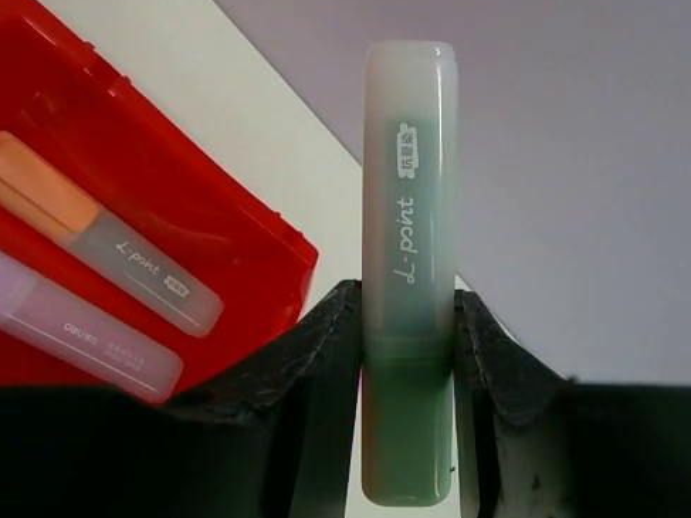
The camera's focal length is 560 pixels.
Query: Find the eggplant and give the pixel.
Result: Not in frame.
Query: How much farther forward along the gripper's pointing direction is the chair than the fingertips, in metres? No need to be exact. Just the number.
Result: Not found.
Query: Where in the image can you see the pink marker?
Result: [68, 320]
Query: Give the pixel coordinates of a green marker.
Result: [409, 277]
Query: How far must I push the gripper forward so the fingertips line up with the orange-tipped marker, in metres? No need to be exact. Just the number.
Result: 0.06
